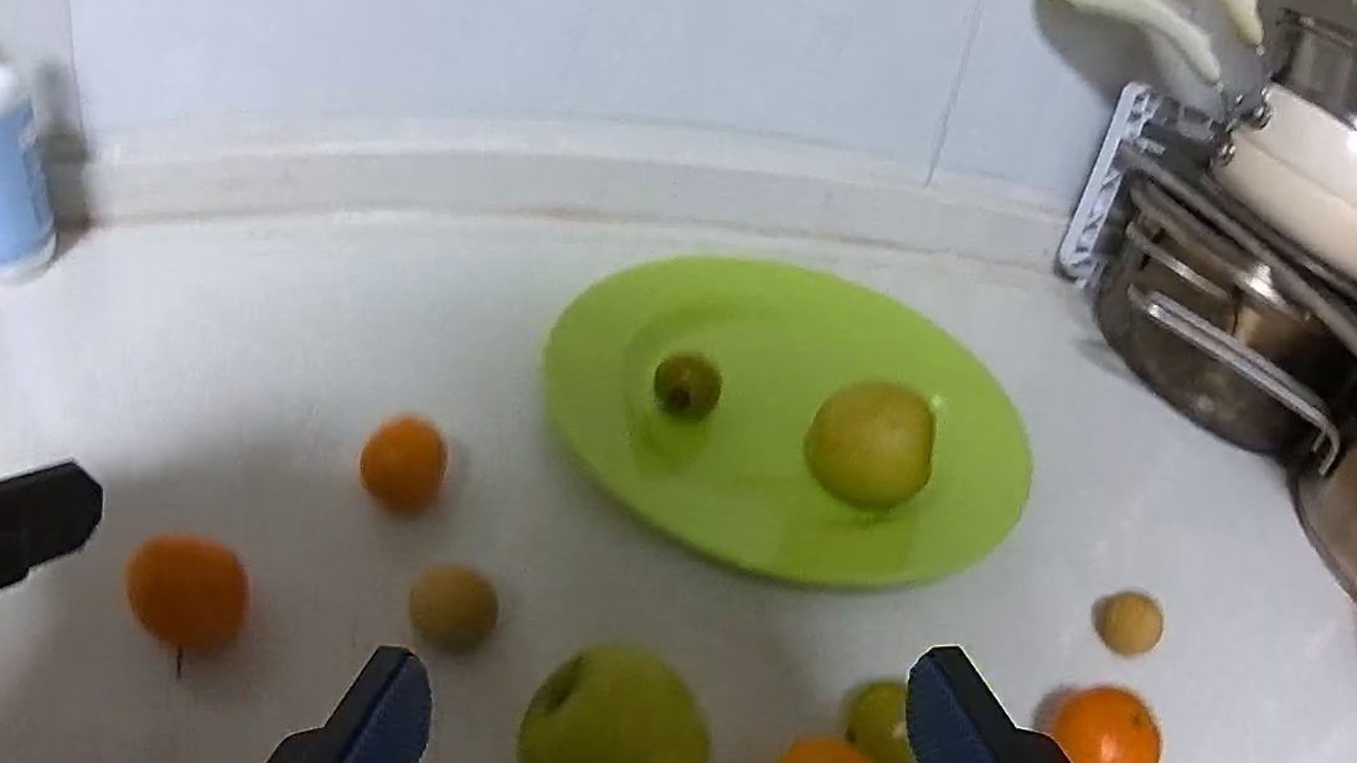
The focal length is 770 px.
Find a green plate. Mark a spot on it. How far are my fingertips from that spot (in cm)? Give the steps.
Where the fingertips would meet: at (675, 654), depth: about 12.9 cm
Green plate: at (729, 483), depth: about 30.0 cm
Ahead = object depth - fingertip depth = 30.0 - 12.9 = 17.1 cm
Right of the fingertips: about 2.3 cm
Down from the fingertips: about -2.1 cm
Distance = sqrt(ahead^2 + right^2 + down^2) = sqrt(17.1^2 + 2.3^2 + (-2.1)^2) = 17.4 cm
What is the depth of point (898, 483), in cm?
27.9
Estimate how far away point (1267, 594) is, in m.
0.305
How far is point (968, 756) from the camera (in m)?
0.086
